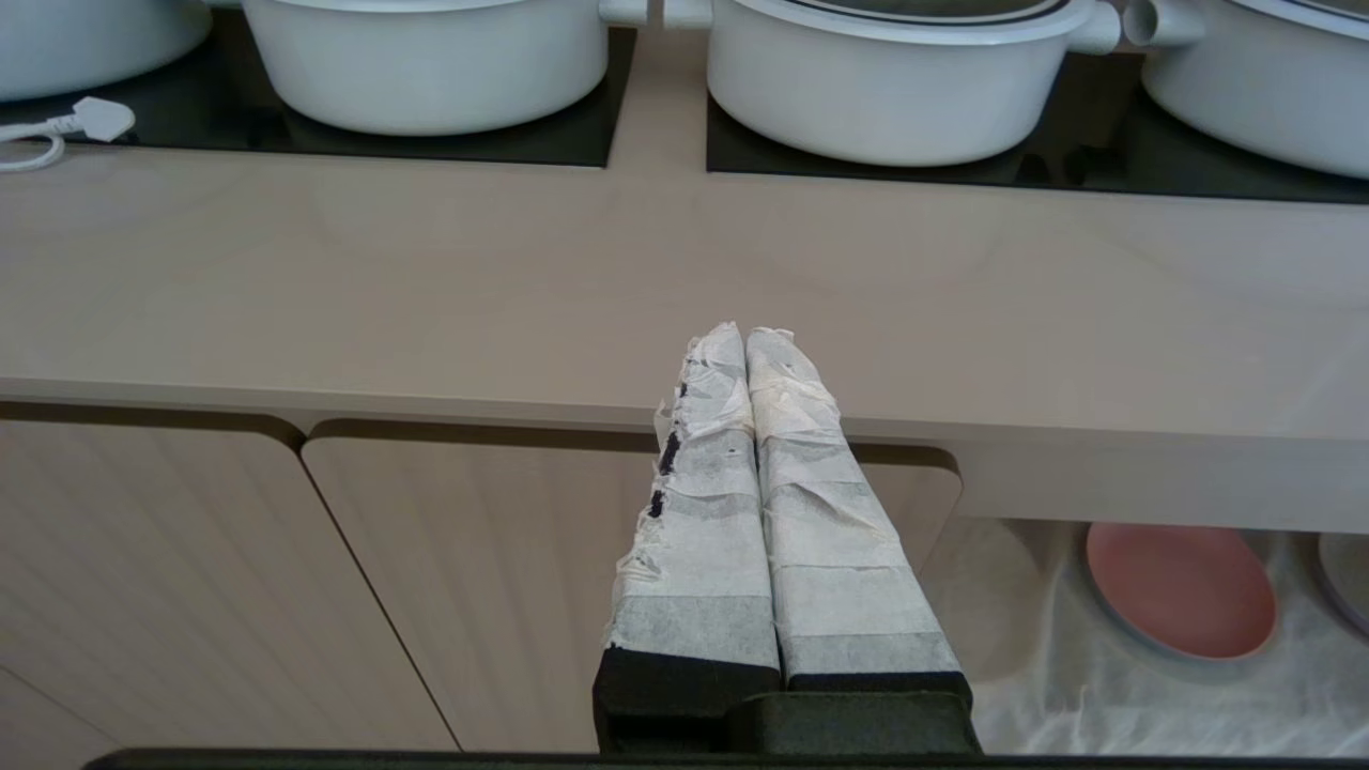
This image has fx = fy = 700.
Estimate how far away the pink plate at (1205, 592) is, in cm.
76.7
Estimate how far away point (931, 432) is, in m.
0.364
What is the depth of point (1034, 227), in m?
0.496
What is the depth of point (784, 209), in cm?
49.2
